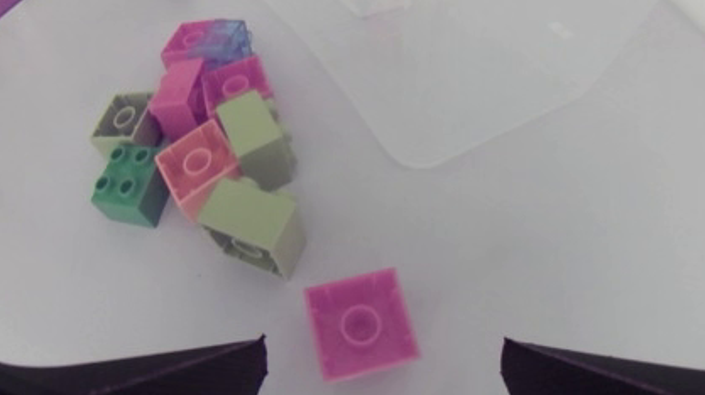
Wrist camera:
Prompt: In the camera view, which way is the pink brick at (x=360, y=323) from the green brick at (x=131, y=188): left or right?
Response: right

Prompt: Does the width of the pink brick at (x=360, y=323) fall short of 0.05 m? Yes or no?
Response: yes

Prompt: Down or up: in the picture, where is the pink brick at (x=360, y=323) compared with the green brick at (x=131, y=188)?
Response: down

